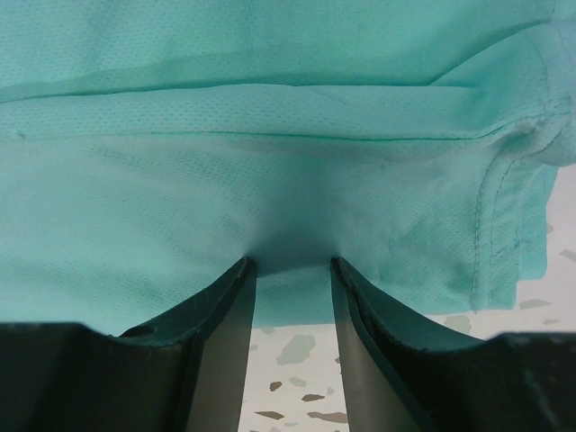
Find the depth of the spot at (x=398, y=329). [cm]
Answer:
7.4
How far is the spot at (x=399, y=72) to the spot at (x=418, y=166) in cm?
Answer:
3.2
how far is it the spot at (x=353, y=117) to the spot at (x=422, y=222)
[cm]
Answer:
5.2
